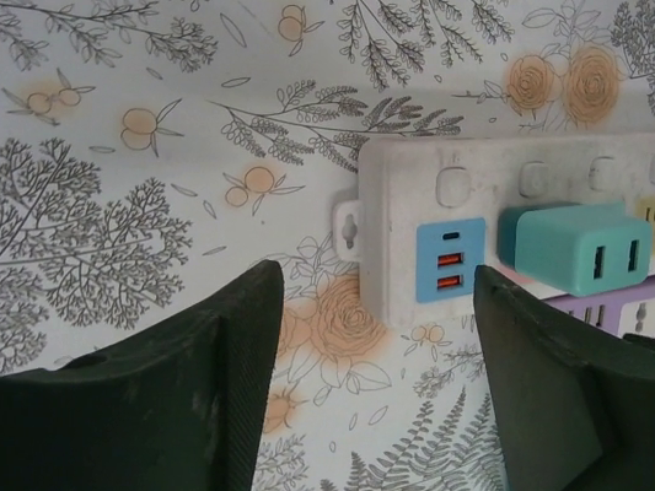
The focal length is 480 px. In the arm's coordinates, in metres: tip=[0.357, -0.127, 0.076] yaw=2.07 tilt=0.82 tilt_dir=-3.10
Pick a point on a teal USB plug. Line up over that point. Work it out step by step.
Teal USB plug: at (580, 246)
Where the gripper would land: (313, 233)
Gap right in the image ≈ 0.073 m
Gap up in the image ≈ 0.004 m
Image right, in the arm's axes = (cos(yaw), sin(yaw)) = (cos(2.07), sin(2.07)) = (-0.479, 0.878)
Image up, in the arm's axes = (-sin(yaw), cos(yaw)) = (-0.878, -0.479)
Move = gap right * image right + gap up * image up = 0.073 * (-0.479, 0.878) + 0.004 * (-0.878, -0.479) = (-0.038, 0.062) m
Goal = tip + move = (0.357, -0.127) + (-0.038, 0.062) = (0.319, -0.065) m
Length of the move = sqrt((-0.038)^2 + 0.062^2) = 0.073 m
Lined up before the move (within 0.02 m)? 0.073 >= 0.02, so no
